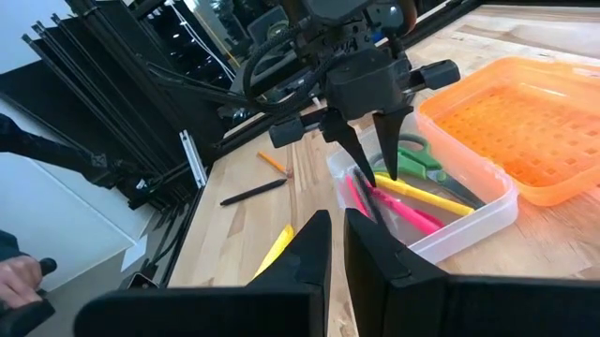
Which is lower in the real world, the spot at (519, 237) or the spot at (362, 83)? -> It's the spot at (519, 237).
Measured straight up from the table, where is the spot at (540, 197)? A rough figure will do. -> Its height is 24 mm.
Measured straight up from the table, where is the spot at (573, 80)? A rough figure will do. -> Its height is 23 mm.
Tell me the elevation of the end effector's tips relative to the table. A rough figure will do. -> The drop is 165 mm.
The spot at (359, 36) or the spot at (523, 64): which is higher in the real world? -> It's the spot at (359, 36).
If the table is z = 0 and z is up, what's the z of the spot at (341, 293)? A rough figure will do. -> It's 0 mm up.
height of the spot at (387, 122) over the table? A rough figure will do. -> Its height is 96 mm.
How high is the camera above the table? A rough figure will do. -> It's 235 mm up.
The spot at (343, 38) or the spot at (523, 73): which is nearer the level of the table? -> The spot at (523, 73) is lower.
